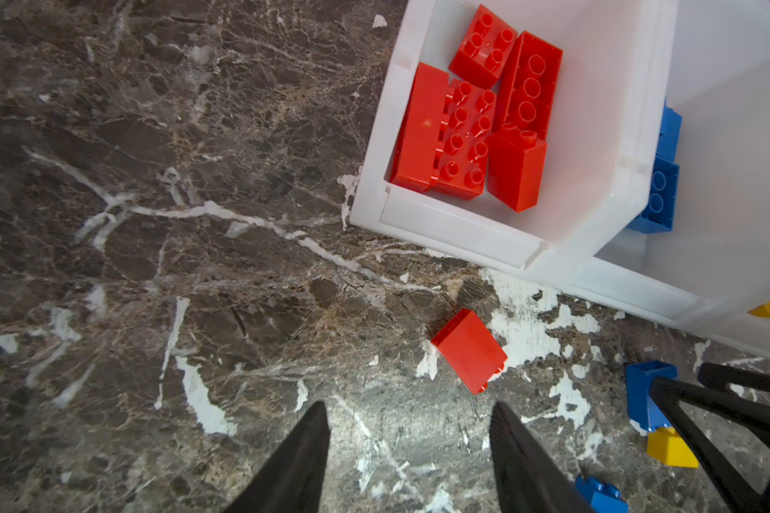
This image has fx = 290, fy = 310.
Query: If only the left half of the picture were blacked out, would the small yellow brick at (x=669, y=450) be mostly blacked out too? Format: JSON
Result: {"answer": "no"}
Query: Taking rightward in the camera view as positive, is the sideways position of the small yellow brick at (x=669, y=450) minus that of the gripper positive or negative? Format: JSON
Result: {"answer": "positive"}
